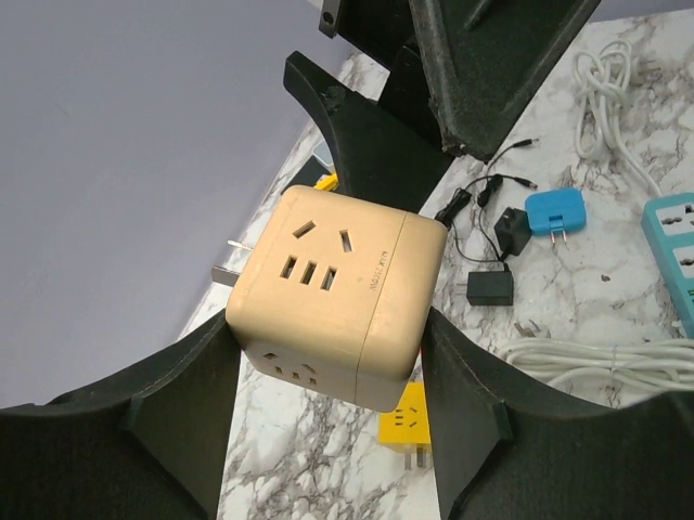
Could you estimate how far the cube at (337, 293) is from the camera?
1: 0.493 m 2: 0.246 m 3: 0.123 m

3: 0.123 m

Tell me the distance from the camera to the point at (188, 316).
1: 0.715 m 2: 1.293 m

1: 0.715 m

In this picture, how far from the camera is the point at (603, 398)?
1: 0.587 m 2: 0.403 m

2: 0.403 m

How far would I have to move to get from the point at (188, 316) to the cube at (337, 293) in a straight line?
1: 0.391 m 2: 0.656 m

2: 0.656 m

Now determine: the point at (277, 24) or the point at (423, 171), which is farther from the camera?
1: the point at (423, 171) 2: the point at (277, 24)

2: the point at (277, 24)

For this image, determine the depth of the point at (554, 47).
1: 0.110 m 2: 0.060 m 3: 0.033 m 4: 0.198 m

1: 0.110 m

